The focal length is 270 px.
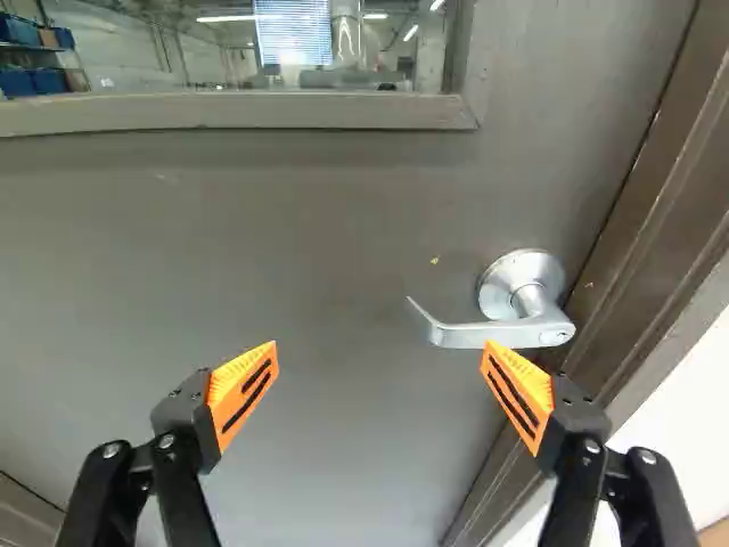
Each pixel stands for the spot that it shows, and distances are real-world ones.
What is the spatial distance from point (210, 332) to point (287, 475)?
361mm

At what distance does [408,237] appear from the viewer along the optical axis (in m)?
0.252

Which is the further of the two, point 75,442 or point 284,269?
point 75,442

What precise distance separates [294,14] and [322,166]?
0.098 meters

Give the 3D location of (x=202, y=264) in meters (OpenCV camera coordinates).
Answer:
(-0.165, -0.019, 0.258)

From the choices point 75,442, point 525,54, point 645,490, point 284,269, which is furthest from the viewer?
point 75,442

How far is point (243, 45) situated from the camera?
0.186 m

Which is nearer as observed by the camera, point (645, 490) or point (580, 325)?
point (645, 490)

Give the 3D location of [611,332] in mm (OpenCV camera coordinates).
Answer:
(225, 45, 254)

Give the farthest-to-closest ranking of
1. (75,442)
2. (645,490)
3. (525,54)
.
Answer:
(75,442), (525,54), (645,490)

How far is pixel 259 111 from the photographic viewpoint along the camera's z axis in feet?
0.610

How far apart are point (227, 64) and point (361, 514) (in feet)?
2.684

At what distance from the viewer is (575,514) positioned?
8.0 cm

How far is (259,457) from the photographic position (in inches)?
18.10

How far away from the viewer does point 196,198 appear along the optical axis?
224 millimetres

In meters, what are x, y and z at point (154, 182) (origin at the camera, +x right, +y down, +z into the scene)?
(-0.178, -0.083, 0.216)

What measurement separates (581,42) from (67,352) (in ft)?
1.923

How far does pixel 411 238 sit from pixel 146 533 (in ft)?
3.278

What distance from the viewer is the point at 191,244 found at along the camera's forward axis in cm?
24.6

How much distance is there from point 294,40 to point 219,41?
0.173ft

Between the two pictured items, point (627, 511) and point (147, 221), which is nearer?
point (627, 511)

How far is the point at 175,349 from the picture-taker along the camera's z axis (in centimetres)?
31.6

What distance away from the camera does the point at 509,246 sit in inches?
10.27
